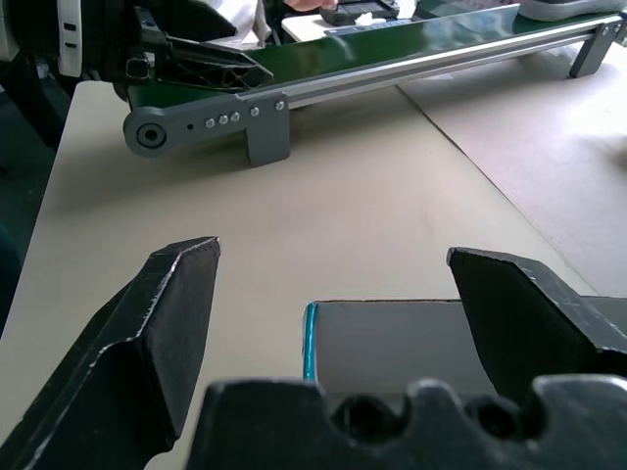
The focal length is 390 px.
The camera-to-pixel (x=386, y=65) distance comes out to 35.9 centimeters.
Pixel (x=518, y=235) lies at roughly 31.2 centimeters from the camera.
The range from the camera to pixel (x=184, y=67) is 25.3 centimeters.
